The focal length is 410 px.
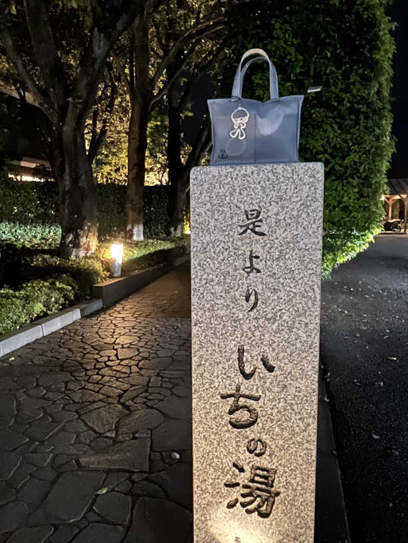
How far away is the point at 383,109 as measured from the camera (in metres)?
4.75

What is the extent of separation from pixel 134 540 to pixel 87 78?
9.05 metres

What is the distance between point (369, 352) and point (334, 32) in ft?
14.6

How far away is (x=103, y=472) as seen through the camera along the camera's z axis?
3.37 m

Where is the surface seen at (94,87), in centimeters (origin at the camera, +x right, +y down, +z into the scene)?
(-250, -419, 922)

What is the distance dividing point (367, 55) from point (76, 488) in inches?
201

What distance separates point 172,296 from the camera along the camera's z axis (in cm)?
1086

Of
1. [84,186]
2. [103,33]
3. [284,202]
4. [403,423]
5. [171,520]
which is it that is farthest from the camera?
[84,186]

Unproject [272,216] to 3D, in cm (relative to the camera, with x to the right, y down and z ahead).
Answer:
(32, -26, 194)

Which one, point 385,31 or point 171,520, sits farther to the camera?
point 385,31

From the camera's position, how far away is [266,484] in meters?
2.08

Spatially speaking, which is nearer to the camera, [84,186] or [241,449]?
[241,449]

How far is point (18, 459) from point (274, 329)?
2835 millimetres

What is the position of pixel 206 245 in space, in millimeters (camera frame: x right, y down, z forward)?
(13, -125, 2010)

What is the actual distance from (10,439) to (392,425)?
3791 mm

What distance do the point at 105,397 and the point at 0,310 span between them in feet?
9.23

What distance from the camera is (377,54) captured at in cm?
452

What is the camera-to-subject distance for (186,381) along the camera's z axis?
5274 mm

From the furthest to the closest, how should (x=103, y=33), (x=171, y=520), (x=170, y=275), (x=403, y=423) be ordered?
(x=170, y=275) > (x=103, y=33) > (x=403, y=423) > (x=171, y=520)

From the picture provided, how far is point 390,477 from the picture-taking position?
11.3ft

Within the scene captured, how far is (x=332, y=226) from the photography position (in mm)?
4917

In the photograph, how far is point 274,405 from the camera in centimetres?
203

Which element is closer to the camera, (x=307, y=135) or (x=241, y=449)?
(x=241, y=449)
